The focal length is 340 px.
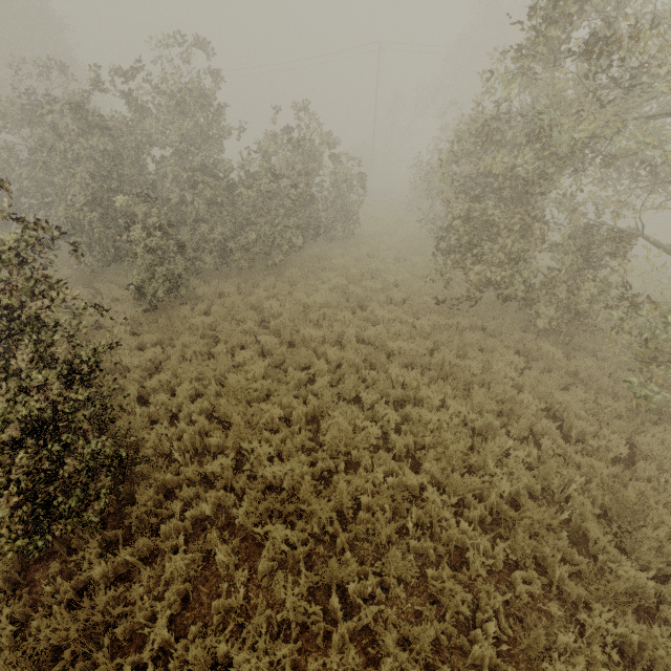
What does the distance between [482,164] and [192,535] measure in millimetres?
9097

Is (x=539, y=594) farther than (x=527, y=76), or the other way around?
(x=527, y=76)

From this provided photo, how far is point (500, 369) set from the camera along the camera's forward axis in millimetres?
7484

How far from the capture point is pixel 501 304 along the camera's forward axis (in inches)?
391

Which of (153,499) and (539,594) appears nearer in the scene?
(539,594)

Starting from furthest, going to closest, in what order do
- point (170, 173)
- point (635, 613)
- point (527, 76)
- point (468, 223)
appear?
1. point (170, 173)
2. point (468, 223)
3. point (527, 76)
4. point (635, 613)

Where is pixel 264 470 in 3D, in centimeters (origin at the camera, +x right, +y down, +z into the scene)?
(-111, 212, 528)

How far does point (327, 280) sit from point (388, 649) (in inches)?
417

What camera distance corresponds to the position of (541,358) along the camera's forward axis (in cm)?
862

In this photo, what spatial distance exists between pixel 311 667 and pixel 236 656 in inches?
32.5

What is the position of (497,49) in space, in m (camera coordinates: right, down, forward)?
(3.70, -6.53, 7.67)

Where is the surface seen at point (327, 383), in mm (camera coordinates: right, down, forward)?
(-183, 1110, 7805)

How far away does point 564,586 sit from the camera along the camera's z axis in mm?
4242

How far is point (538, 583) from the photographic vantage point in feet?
14.2

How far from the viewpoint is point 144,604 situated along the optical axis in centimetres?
422

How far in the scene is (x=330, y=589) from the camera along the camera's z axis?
4.36 metres

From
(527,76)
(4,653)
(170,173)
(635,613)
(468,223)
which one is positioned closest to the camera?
(4,653)

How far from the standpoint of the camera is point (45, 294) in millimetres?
5180

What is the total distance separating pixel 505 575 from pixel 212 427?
5.20 meters

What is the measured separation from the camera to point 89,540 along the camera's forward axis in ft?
14.6

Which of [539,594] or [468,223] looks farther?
[468,223]

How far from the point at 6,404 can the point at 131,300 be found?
8.51 metres
